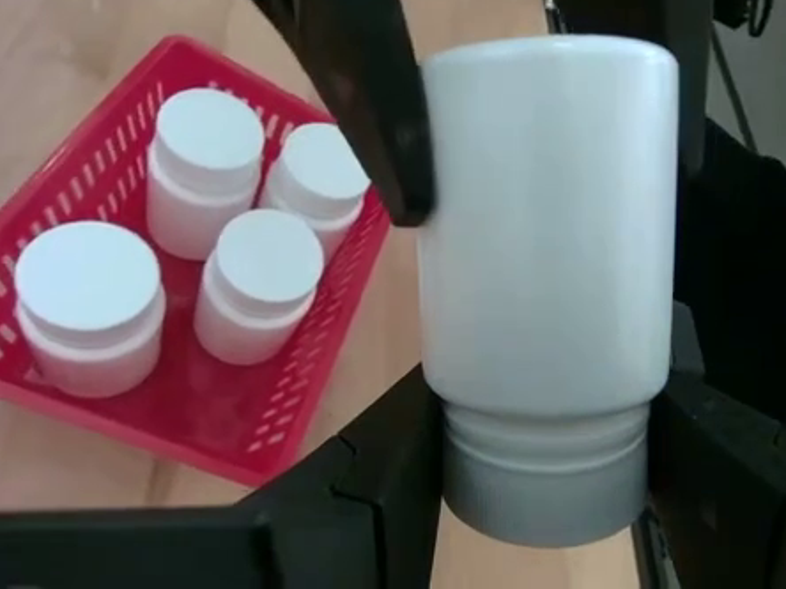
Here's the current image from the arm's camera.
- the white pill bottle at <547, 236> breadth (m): 0.038
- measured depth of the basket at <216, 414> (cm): 22.5
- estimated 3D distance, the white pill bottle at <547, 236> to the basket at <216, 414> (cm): 19.6
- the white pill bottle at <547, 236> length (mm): 71
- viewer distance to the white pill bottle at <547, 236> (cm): 7.6
